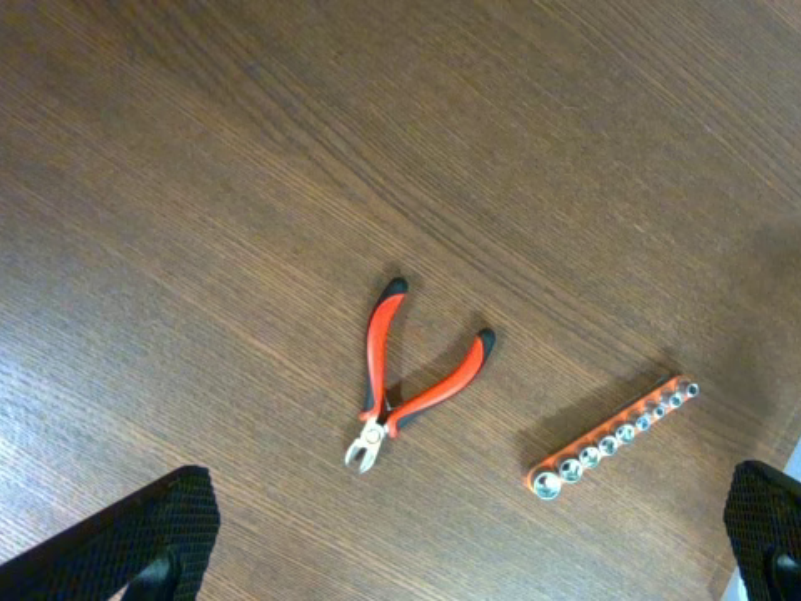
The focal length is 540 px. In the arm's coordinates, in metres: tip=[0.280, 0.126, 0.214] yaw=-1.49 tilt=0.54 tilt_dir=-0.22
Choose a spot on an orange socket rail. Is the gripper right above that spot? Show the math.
Orange socket rail: at (561, 469)
Going straight down, the gripper lands at: (406, 380)
Offset right in the picture ≈ 0.091 m
Offset up in the picture ≈ -0.053 m
Picture right, in the arm's axes = (cos(yaw), sin(yaw)) = (cos(-1.49), sin(-1.49)) = (0.081, -0.997)
Picture up, in the arm's axes = (-sin(yaw), cos(yaw)) = (0.997, 0.081)
Move = offset right × picture right + offset up × picture up = 0.091 × (0.081, -0.997) + (-0.053) × (0.997, 0.081) = (-0.045, -0.095) m
New position = tip + move = (0.280, 0.126) + (-0.045, -0.095) = (0.235, 0.031) m
Distance to move = √((-0.045)² + (-0.095)²) = 0.105 m
Lined up (within 0.02 m)? 0.105 ≥ 0.02, so no
